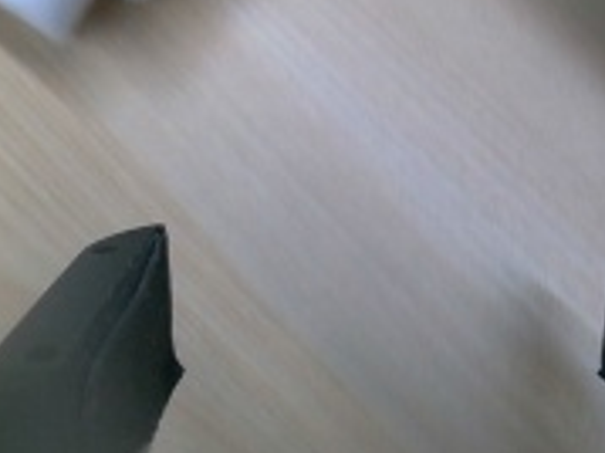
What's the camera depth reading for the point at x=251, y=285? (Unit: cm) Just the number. 13.6
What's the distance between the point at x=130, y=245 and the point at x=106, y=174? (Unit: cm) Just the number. 5.4
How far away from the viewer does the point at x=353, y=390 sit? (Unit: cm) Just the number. 13.0
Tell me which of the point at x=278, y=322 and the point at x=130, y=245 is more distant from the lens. point at x=278, y=322
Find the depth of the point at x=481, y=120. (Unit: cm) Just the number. 13.7
